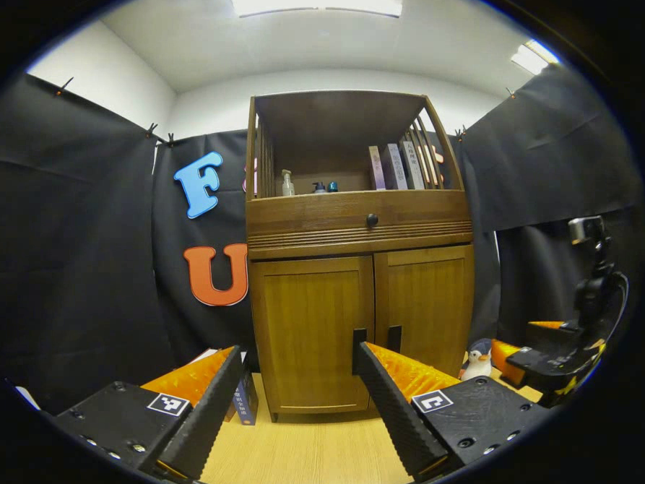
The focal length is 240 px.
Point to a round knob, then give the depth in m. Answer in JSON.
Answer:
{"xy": [372, 219], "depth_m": 0.472}

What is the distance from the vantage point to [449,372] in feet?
1.53

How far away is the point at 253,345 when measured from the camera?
0.88 m

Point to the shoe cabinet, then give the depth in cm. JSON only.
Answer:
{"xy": [360, 272], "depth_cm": 47.3}

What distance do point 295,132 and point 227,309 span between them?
84.1 centimetres

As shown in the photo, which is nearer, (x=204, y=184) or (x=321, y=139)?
(x=321, y=139)

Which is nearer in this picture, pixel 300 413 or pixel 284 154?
pixel 300 413

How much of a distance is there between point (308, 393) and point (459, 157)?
144.0 cm

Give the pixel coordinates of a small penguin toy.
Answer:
(478, 360)

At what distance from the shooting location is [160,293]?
0.83 meters

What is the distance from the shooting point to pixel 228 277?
890mm

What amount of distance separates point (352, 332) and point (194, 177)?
37.75 inches

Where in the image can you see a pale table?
[306,460]

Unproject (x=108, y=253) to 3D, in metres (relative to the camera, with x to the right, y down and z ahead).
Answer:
(-0.774, 0.041, 0.572)

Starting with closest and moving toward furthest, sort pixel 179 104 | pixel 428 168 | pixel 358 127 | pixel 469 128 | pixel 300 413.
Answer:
pixel 300 413, pixel 428 168, pixel 358 127, pixel 469 128, pixel 179 104

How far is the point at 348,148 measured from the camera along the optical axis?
0.86 metres

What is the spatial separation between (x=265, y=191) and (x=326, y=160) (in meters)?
0.34

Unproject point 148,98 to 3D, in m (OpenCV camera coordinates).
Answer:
(-1.215, -1.206, 0.981)

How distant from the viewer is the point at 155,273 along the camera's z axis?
82.9cm

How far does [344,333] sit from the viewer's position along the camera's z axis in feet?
1.53

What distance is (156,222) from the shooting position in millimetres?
841
